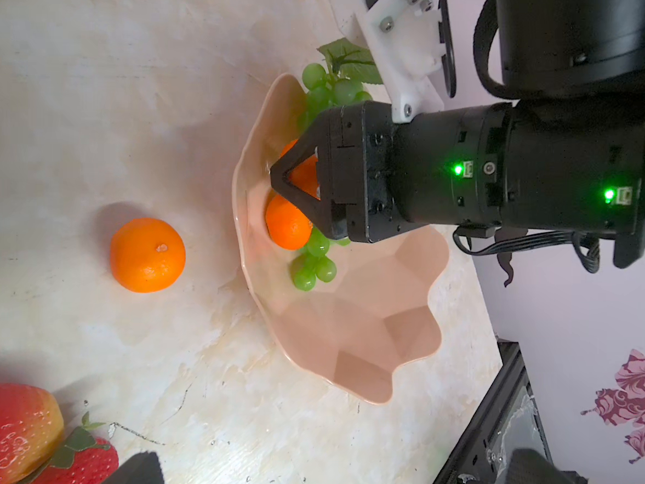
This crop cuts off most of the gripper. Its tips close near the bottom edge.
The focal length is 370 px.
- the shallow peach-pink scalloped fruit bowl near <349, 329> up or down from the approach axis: down
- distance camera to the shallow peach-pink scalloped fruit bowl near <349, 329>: 333 mm
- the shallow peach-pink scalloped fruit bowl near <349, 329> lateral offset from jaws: right: 19 mm
